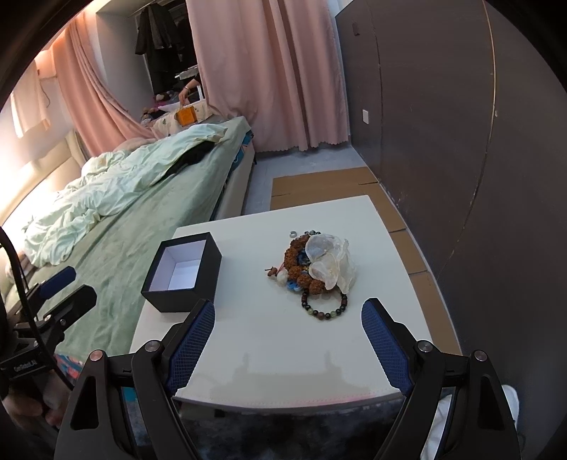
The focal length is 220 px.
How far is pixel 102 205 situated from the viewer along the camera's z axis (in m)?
0.663

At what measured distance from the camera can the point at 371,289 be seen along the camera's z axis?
0.923 feet

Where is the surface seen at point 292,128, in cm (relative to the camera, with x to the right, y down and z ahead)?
(4.2, -92.3, 157.3)

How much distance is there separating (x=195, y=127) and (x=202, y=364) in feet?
3.222

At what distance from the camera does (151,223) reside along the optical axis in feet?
1.774

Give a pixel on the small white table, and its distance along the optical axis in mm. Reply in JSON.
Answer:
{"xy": [269, 347], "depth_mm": 253}

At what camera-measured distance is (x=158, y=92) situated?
159.0 cm

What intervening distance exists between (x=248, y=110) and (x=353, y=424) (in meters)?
1.926

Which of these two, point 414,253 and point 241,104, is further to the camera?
point 241,104

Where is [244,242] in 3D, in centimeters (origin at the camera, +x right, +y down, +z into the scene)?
(-7.9, -0.2, 40.2)

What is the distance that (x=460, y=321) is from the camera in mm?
533

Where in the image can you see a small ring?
(292, 234)

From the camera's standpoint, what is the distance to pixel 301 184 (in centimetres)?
138.5

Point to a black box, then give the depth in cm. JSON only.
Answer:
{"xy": [183, 271], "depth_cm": 37.2}

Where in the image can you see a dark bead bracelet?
(324, 306)

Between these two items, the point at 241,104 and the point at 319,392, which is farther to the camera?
the point at 241,104

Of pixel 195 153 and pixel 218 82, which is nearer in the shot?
pixel 195 153

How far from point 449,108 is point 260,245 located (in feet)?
2.249

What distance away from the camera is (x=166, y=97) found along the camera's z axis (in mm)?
1903

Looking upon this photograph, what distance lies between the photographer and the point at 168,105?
1.679 meters

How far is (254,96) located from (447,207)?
1.501m
